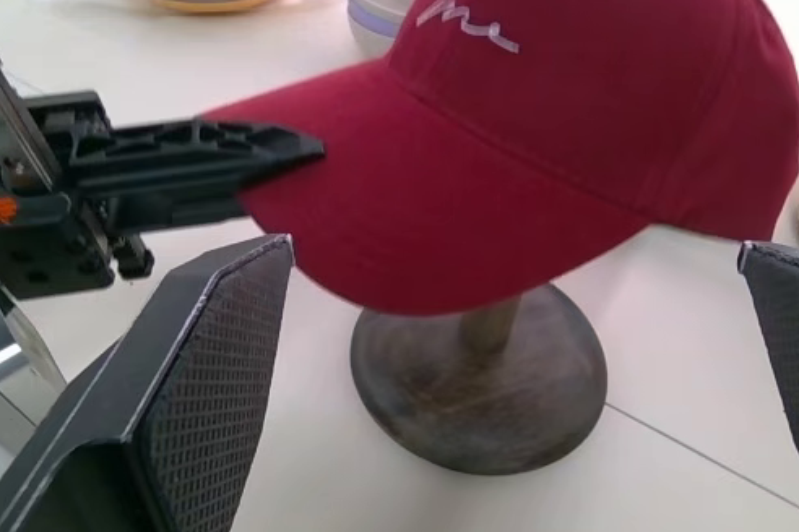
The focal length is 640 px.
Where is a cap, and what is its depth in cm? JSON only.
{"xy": [585, 85], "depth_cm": 21.6}
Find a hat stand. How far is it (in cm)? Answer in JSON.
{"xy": [491, 390], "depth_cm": 34.6}
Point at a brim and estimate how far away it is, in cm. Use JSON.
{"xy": [419, 219], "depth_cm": 21.0}
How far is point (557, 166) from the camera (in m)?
0.220
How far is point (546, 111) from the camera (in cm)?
21.9
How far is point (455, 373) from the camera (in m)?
0.349
